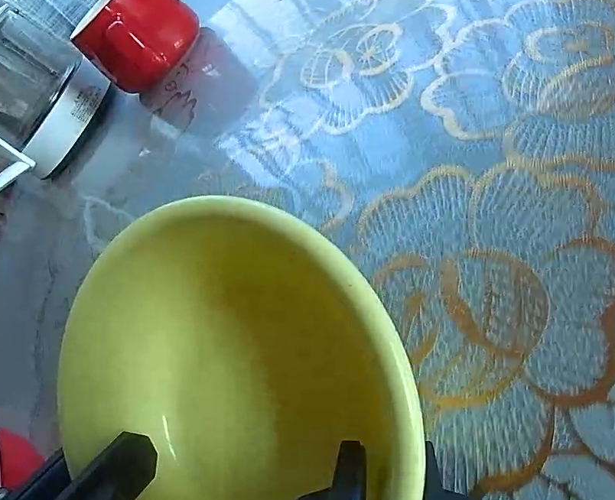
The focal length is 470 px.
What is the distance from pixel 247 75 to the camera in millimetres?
278

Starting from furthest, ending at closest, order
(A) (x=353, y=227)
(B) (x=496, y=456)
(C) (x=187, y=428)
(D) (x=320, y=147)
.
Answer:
(D) (x=320, y=147), (A) (x=353, y=227), (C) (x=187, y=428), (B) (x=496, y=456)

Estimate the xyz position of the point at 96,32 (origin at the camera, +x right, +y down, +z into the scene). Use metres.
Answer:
(-0.169, -0.175, 0.315)

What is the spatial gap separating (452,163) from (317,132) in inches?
2.81

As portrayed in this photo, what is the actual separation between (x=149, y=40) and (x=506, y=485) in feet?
1.20

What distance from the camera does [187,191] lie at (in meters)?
0.25

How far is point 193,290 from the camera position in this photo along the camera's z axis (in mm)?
144

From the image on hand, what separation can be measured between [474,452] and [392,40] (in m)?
0.19

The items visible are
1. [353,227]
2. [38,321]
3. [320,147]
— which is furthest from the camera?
[38,321]

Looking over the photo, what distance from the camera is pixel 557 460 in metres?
0.10

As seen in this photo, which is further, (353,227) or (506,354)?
(353,227)

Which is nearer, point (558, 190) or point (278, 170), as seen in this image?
point (558, 190)

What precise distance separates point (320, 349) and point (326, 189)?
0.08 meters

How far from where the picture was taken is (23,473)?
183 millimetres

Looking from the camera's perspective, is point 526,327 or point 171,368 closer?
point 526,327

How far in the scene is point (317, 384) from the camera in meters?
0.13

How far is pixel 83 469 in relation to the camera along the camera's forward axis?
0.389 ft

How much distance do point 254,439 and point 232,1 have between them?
1.194 ft

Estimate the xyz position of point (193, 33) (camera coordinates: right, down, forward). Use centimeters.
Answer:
(-10.0, -18.4, 35.9)

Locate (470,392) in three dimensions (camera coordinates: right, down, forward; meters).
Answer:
(0.044, 0.039, 0.119)

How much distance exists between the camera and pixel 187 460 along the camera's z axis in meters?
0.14

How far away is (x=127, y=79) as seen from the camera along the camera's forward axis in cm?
35.7

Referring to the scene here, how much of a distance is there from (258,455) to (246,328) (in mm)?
41
